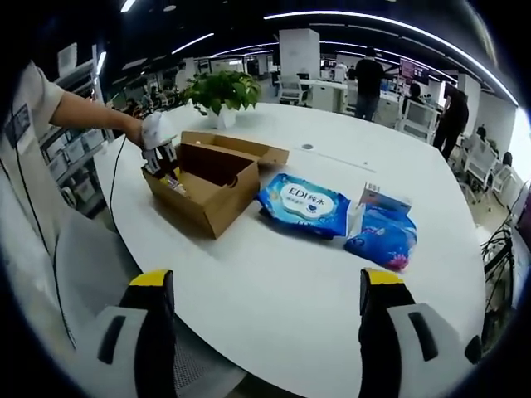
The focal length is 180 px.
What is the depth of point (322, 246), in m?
0.297
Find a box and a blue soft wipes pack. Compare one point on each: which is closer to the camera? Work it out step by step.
Box: pixel (218, 165), depth ~ 42.8 cm
Blue soft wipes pack: pixel (295, 202), depth ~ 33.3 cm
Depths: 33.3 < 42.8
Closer: blue soft wipes pack
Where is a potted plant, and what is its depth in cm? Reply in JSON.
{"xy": [221, 93], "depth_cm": 65.0}
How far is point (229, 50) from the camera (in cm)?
452.7
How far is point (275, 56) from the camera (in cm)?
440.9
